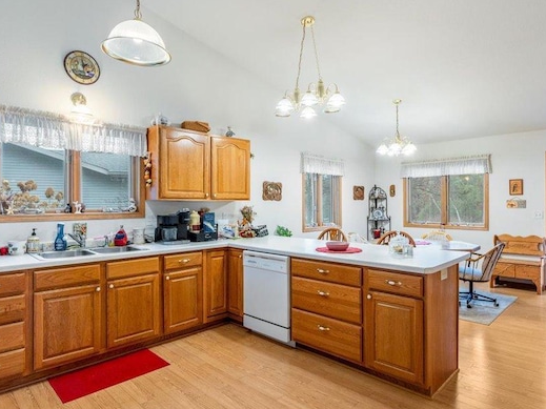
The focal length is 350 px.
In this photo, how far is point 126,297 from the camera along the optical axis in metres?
3.09

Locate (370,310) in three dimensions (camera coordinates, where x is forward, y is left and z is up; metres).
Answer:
(2.53, -0.73, -0.79)

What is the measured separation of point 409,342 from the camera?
7.58 ft

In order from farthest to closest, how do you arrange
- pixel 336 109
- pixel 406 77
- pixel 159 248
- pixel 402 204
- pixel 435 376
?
pixel 402 204 > pixel 406 77 > pixel 159 248 > pixel 336 109 > pixel 435 376

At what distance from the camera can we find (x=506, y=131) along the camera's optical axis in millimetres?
5299

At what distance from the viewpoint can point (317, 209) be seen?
233 inches

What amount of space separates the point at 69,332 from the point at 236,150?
2.50m

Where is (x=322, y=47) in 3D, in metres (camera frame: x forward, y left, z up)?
(3.91, -0.56, 1.77)

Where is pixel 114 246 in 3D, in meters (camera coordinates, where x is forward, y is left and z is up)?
(3.59, 1.60, -0.43)

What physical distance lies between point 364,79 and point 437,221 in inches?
129

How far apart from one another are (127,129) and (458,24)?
341 centimetres

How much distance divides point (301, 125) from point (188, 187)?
2.39 meters

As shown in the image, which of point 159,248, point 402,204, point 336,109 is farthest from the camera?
point 402,204

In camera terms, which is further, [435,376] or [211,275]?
[211,275]

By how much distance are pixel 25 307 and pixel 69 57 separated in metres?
2.27

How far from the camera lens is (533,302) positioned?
441cm

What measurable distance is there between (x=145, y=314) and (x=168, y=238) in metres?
0.88

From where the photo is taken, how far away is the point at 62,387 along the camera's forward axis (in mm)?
2627

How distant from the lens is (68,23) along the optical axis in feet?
11.1

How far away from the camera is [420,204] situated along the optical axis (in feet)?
21.4

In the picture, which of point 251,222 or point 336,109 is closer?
point 336,109

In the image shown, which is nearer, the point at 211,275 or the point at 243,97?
the point at 211,275

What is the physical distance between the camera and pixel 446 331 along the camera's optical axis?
8.18 ft
